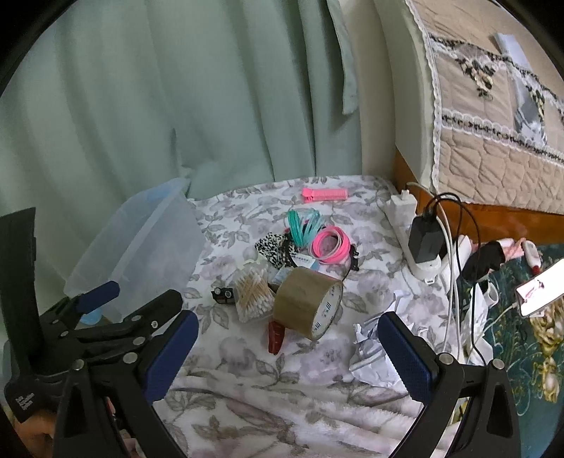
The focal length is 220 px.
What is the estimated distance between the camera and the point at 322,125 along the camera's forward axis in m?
0.442

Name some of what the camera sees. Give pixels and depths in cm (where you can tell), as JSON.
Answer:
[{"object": "leopard scrunchie", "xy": [273, 249], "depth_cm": 37.7}, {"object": "brown tape roll", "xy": [308, 303], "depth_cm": 23.7}, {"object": "clear plastic bin", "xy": [140, 250]}, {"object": "padded headboard", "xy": [476, 105]}, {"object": "phone", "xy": [539, 289]}, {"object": "white power strip", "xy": [424, 271], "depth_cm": 28.3}]

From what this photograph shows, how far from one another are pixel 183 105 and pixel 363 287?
565 mm

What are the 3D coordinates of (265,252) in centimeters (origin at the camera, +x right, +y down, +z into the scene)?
(-3.6, 0.7, 38.2)

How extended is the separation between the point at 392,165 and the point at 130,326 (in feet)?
1.966

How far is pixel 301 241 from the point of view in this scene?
343 mm

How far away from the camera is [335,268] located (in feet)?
1.164

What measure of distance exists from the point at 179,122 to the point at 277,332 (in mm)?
550

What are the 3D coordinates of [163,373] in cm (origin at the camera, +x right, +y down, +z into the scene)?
(-4.9, 5.0, 6.5)

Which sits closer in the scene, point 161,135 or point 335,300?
point 335,300

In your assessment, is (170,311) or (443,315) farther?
(443,315)

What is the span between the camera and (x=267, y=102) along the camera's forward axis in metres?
0.399

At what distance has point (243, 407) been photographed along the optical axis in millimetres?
179

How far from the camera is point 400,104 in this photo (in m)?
0.325

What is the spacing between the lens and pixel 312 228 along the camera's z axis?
1.202ft

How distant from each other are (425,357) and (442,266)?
12.63 inches

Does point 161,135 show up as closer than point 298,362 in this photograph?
No

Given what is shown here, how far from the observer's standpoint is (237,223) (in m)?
0.515
